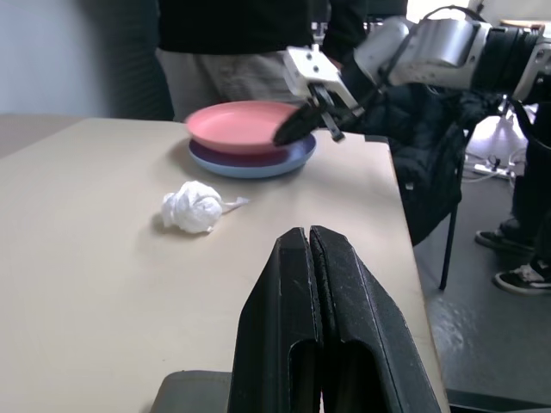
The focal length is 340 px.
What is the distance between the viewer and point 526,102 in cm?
34.1

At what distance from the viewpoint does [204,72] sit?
0.831 metres

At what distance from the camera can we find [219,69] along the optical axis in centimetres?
81.3

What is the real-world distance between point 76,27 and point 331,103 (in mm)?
889

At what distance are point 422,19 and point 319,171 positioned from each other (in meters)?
0.212

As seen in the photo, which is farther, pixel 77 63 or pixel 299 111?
pixel 77 63

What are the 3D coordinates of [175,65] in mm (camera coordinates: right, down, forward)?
(-250, -356, 836)

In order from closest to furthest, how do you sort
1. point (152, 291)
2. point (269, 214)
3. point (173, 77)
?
point (152, 291), point (269, 214), point (173, 77)

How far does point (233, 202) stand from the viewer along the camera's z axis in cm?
40.1

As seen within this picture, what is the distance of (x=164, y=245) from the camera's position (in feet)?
1.104

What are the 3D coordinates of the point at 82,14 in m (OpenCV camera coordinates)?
(-0.536, -0.541, 0.924)

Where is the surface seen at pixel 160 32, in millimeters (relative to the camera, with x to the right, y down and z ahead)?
(-285, -437, 828)

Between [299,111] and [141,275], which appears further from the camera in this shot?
[299,111]

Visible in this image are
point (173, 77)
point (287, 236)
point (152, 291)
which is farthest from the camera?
point (173, 77)

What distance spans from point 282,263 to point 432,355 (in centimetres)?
21.1

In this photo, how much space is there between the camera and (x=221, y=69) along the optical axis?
2.660 ft

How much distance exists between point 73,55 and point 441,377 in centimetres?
109.5

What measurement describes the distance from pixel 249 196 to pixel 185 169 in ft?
0.397

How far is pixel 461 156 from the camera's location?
1056 millimetres

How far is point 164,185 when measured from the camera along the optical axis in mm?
439

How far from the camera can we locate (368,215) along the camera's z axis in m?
0.380

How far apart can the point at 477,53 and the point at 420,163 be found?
722mm

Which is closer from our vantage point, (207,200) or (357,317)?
(357,317)
